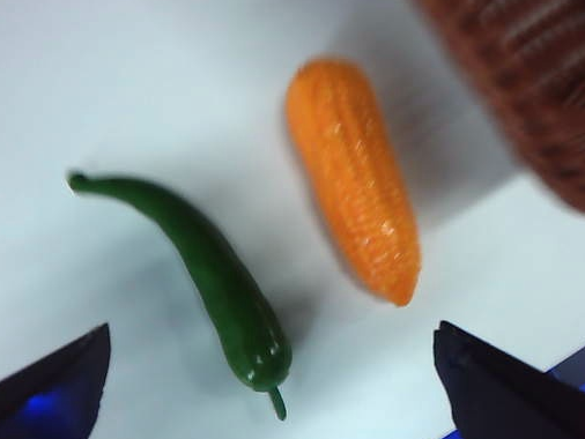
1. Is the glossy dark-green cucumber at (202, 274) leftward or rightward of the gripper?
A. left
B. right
A
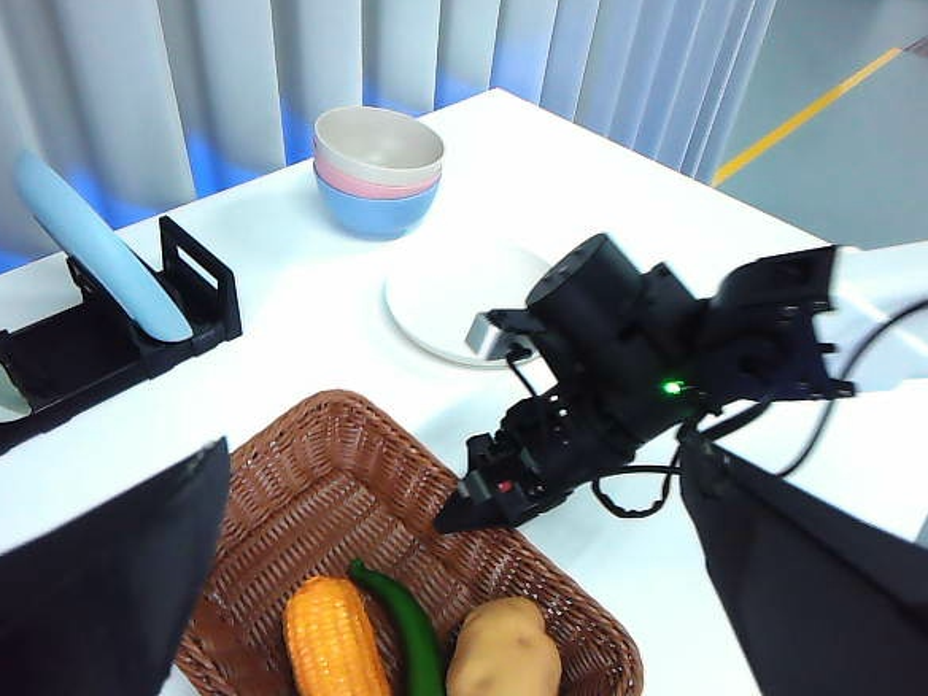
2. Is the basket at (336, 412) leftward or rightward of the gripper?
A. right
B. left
B
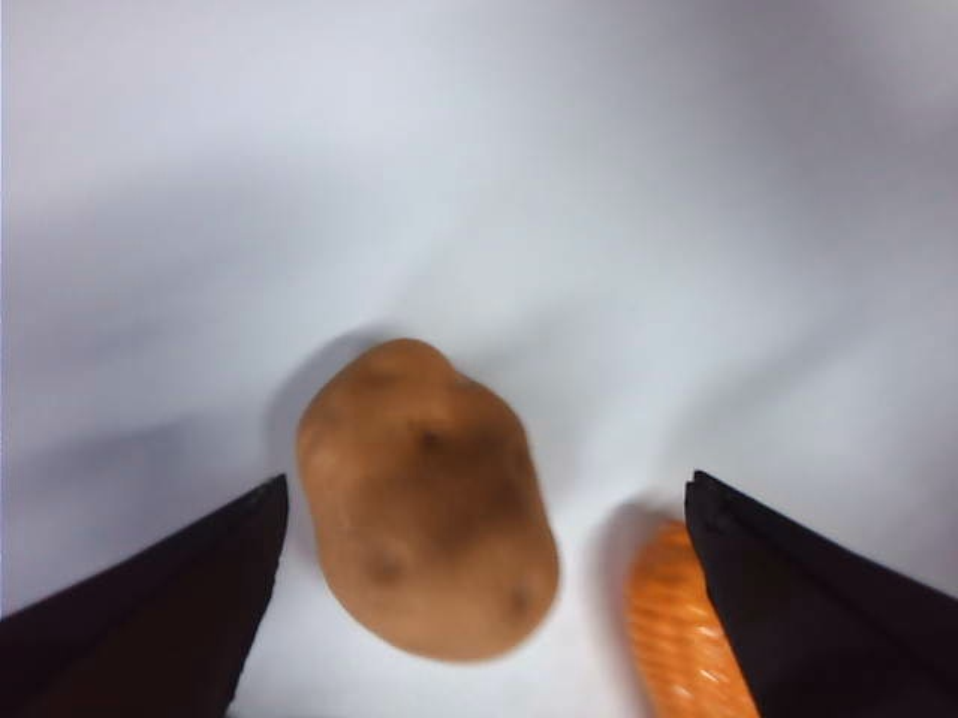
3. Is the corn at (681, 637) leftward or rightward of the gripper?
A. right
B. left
A
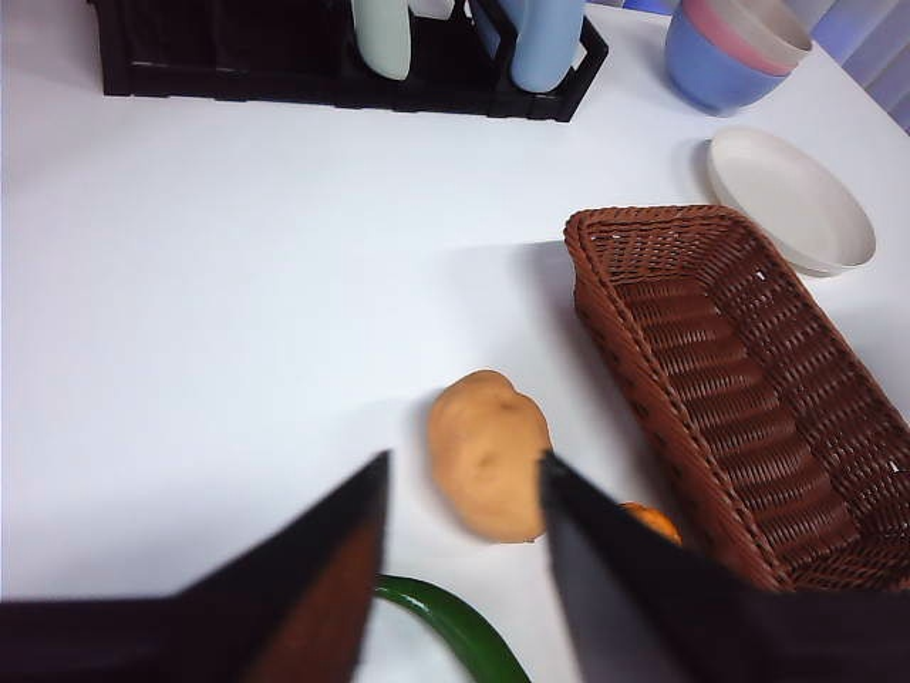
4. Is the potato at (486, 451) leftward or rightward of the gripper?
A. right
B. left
A
